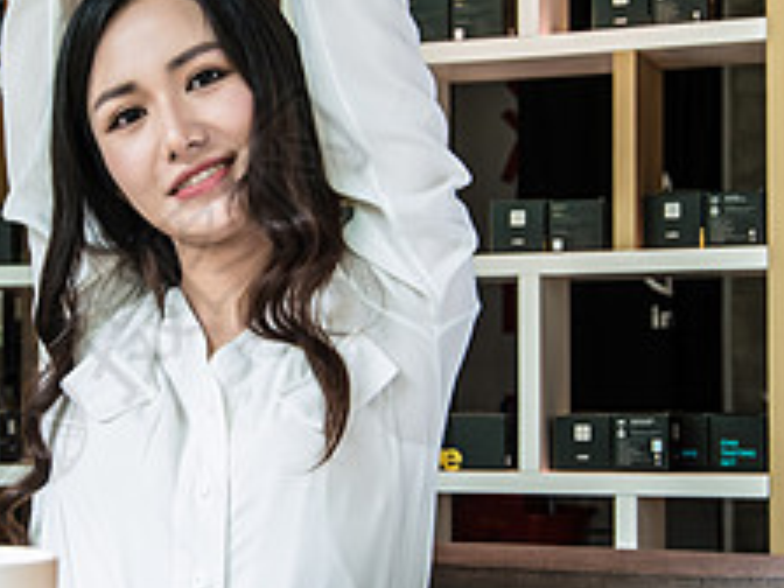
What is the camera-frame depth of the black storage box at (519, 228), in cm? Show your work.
Edges: (490, 225), (548, 225)
Actual size across the view: about 10.5 cm
Apparent size = 548 - 490 = 58 px
Focal length: about 1760 px
Depth = focal length * actual size / apparent size = 1760 * 10.5 / 58 = 318.6 cm
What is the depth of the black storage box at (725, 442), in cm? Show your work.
Edges: (672, 443), (767, 443)
Actual size across the view: about 16.3 cm
Apparent size = 767 - 672 = 95 px
Depth = focal length * actual size / apparent size = 1760 * 16.3 / 95 = 302.0 cm
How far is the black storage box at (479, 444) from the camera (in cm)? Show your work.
Edges: (443, 441), (516, 440)
Actual size across the view: about 13.1 cm
Apparent size = sqrt((516 - 443)^2 + (441 - 440)^2) = 73 px
Depth = focal length * actual size / apparent size = 1760 * 13.1 / 73 = 315.8 cm
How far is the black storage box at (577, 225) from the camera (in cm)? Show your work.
Edges: (546, 225), (608, 225)
Actual size across the view: about 11.1 cm
Apparent size = 608 - 546 = 62 px
Depth = focal length * actual size / apparent size = 1760 * 11.1 / 62 = 315.1 cm
